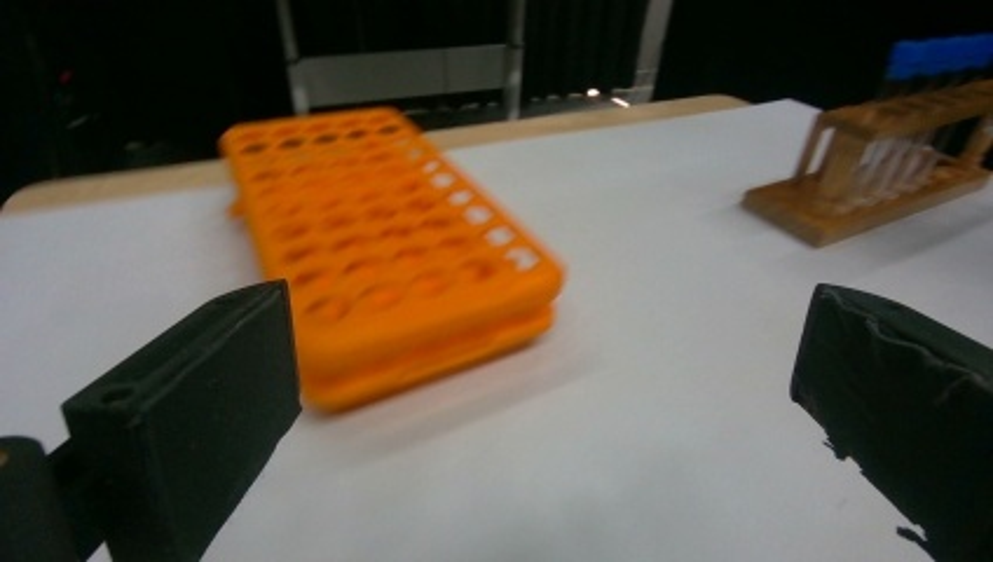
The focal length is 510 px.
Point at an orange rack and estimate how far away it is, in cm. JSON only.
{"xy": [387, 263], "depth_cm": 23.1}
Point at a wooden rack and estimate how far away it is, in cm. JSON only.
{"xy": [872, 176], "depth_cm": 36.0}
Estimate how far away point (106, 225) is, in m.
0.333
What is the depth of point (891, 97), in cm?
33.8
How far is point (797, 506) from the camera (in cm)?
19.6
